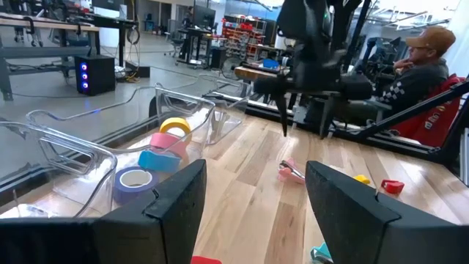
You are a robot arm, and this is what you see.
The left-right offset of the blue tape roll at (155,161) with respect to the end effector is 0.134 m to the left.
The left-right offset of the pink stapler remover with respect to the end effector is 0.091 m to the right.
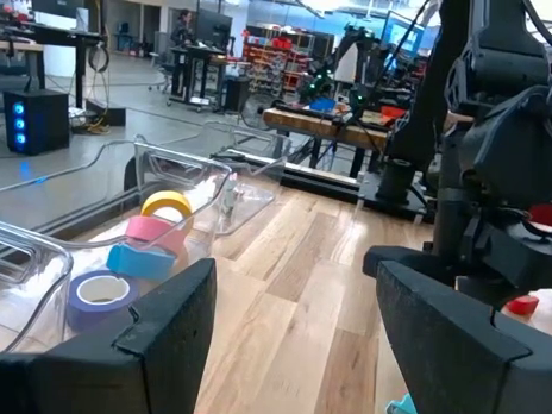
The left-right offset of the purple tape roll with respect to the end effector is 0.151 m to the left.
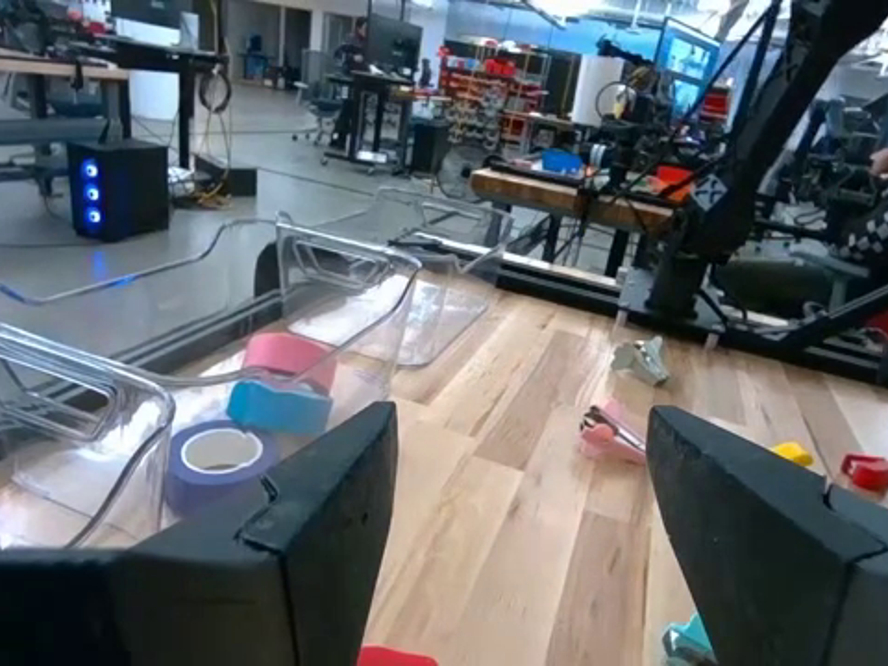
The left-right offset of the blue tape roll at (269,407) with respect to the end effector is 0.134 m to the left.
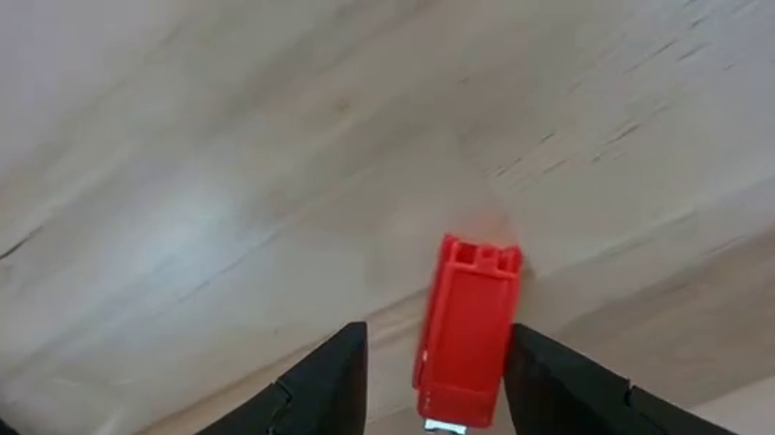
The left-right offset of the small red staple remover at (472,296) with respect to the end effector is 0.007 m to the right.
